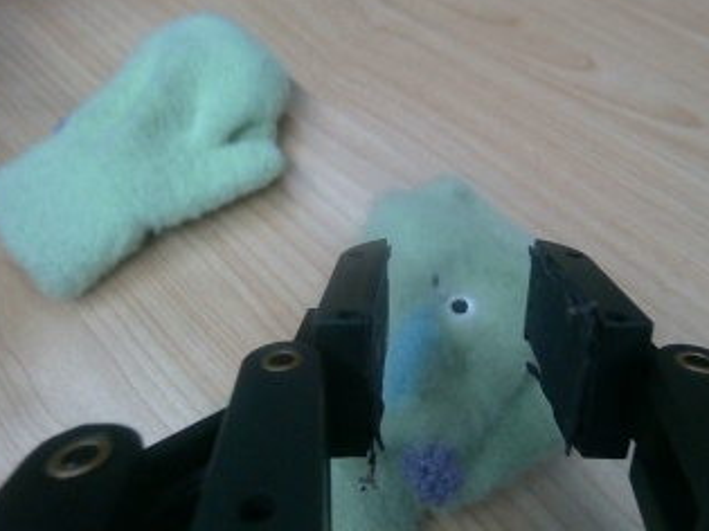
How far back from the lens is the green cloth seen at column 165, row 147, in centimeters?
16.8 centimeters
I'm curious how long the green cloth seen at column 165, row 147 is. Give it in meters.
0.108 meters
